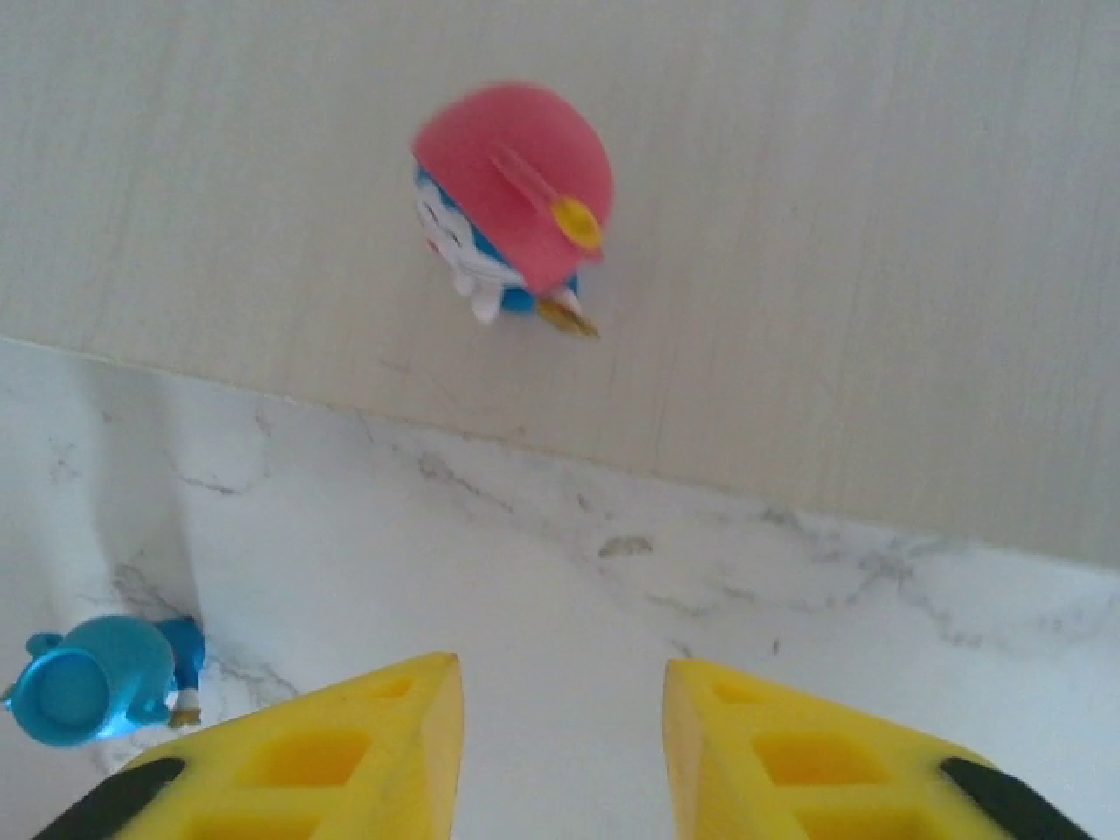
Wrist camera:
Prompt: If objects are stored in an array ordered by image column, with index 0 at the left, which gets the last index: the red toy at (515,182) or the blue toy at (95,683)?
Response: the red toy

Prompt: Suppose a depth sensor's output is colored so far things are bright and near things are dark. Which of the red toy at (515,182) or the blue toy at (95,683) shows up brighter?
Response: the blue toy

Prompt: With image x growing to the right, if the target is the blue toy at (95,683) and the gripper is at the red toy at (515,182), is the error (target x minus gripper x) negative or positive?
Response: negative

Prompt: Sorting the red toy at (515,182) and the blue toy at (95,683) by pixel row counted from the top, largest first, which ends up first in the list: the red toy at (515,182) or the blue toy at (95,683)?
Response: the blue toy

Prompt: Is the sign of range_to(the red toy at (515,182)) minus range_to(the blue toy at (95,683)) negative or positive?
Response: negative

